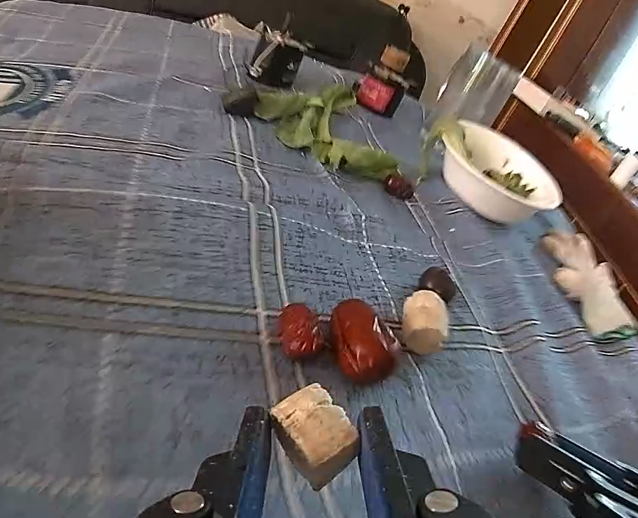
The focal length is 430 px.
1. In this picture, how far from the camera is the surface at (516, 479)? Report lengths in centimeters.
18.9 cm
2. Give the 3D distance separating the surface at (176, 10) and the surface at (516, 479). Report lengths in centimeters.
129.7 cm
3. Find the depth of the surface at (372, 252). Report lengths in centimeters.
29.2 cm
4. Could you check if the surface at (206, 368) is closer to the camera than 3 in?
no
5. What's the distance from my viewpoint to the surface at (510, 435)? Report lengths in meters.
0.213 m
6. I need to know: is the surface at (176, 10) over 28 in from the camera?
yes
